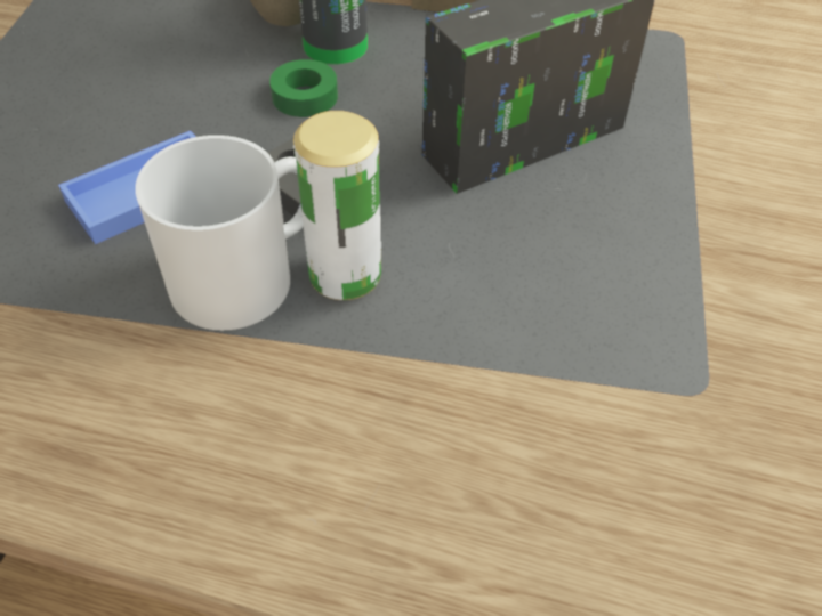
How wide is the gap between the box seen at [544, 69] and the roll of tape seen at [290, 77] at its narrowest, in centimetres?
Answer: 10.2 cm
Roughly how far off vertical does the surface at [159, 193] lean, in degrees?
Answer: 1°
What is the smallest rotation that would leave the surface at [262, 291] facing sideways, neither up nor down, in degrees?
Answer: 1°
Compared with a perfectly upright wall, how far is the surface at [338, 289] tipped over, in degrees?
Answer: 0°
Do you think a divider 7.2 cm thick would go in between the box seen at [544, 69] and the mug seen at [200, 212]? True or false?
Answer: True
